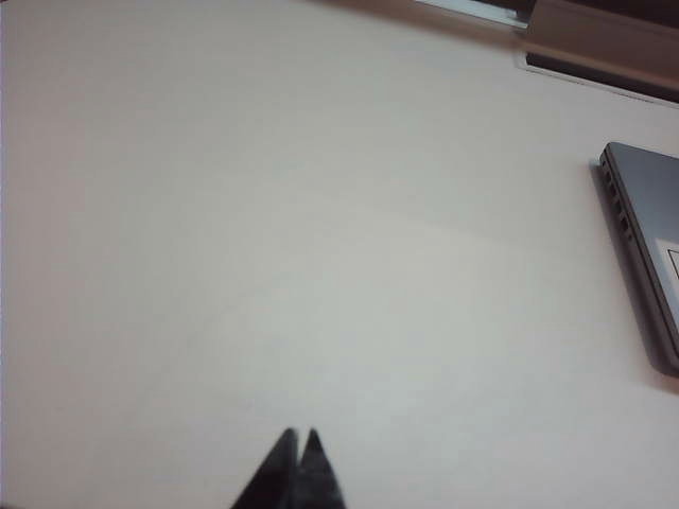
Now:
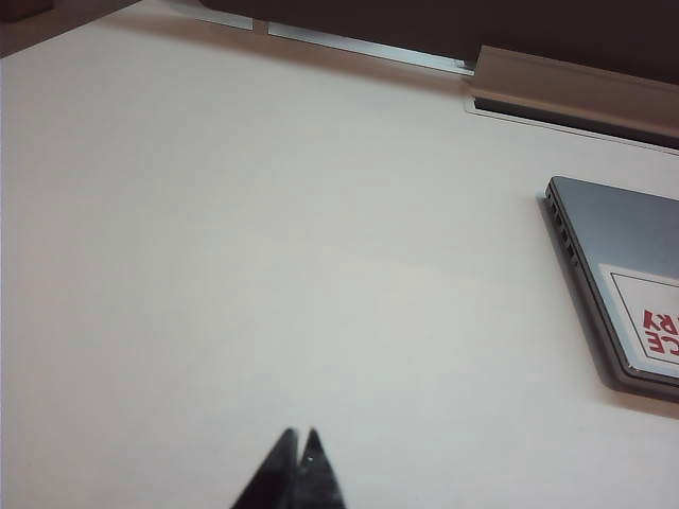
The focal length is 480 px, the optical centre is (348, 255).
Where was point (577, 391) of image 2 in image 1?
[623, 374]
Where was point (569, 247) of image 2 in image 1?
[623, 220]
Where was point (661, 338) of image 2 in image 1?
out of view
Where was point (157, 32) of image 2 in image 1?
out of view
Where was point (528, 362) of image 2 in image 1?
[572, 339]
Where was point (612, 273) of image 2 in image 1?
[669, 249]
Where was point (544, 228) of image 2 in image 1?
[597, 198]
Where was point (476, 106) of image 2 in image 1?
[528, 62]
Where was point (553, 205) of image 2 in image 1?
[607, 173]
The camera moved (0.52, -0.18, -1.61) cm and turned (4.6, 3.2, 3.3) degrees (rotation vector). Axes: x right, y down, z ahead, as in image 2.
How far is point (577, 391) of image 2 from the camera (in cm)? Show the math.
Match in image 1: (623, 374)
Lens distortion: small
With the camera's turn undone = (623, 374) rotated by (-4.6, -3.2, -3.3) degrees = (601, 396)
Shift in x = 601 − 577 = 24 px
Pixels from centre = 601 − 348 = 253 px
Depth = (focal length × move right − pixels from centre × move ahead) / shift = (480 × 0.52 − 253 × (-1.61)) / 24 = (249.6 − (-407.33)) / 24 = 656.93 / 24 = 27.4 cm
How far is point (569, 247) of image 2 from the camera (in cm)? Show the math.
Match in image 1: (623, 220)
Lens distortion: small
With the camera's turn undone = (623, 220) rotated by (-4.6, -3.2, -3.3) degrees = (586, 245)
Shift in x = 586 − 569 = 17 px
Pixels from centre = 586 − 348 = 238 px
Depth = (focal length × move right − pixels from centre × move ahead) / shift = (480 × 0.52 − 238 × (-1.61)) / 17 = (249.6 − (-383.18)) / 17 = 632.78 / 17 = 37.2 cm
